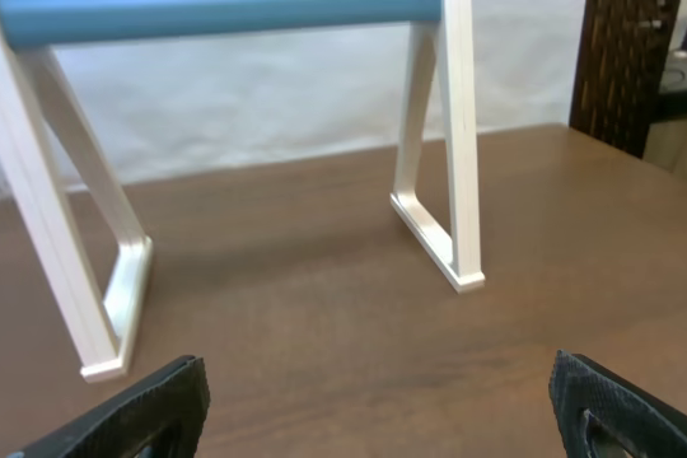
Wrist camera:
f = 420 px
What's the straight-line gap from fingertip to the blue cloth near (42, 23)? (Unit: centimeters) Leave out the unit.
27.3
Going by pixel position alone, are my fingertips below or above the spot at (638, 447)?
above
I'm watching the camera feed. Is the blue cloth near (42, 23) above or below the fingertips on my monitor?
above
